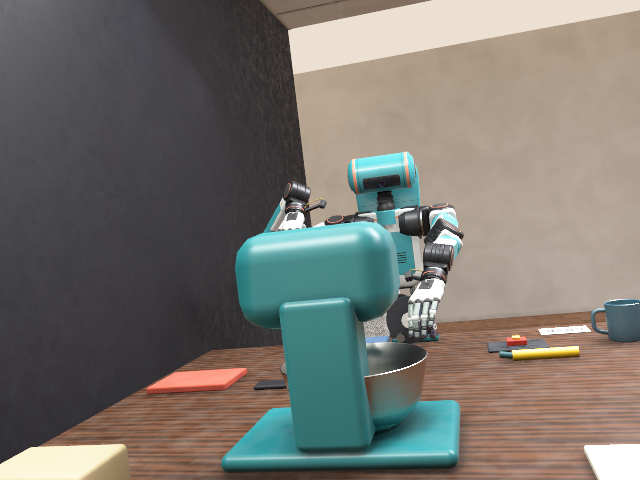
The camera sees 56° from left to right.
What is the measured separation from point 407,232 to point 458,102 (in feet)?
15.782

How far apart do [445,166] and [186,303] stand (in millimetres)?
5029

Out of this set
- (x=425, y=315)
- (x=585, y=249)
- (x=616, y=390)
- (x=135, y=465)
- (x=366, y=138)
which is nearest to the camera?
(x=135, y=465)

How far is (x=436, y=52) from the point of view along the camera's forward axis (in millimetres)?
6639

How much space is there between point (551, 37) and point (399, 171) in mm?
5097

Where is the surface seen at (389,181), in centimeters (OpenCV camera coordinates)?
(25.0, -21.0, 216.0)

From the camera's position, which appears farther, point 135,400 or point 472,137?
point 472,137

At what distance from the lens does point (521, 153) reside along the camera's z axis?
21.271 ft

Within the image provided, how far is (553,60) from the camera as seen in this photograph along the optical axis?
6.360 m

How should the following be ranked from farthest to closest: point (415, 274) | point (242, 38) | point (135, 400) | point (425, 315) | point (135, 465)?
point (242, 38)
point (415, 274)
point (135, 400)
point (425, 315)
point (135, 465)

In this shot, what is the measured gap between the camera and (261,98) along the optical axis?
321.1cm

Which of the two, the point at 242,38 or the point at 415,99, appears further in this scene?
the point at 415,99

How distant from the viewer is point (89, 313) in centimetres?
159.0

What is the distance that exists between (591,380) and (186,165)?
1570 millimetres

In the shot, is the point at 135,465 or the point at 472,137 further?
the point at 472,137

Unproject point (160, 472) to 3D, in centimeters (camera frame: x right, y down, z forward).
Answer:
(-26.9, 39.2, 101.5)

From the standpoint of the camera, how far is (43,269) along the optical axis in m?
1.439

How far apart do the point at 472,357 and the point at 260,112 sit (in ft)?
6.640

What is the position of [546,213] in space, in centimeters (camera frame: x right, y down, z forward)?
(243.0, -28.4, 645.5)

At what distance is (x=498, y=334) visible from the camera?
5.820 feet

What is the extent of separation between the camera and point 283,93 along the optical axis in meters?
3.637

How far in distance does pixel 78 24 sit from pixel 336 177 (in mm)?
5364

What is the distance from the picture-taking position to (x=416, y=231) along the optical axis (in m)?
2.188
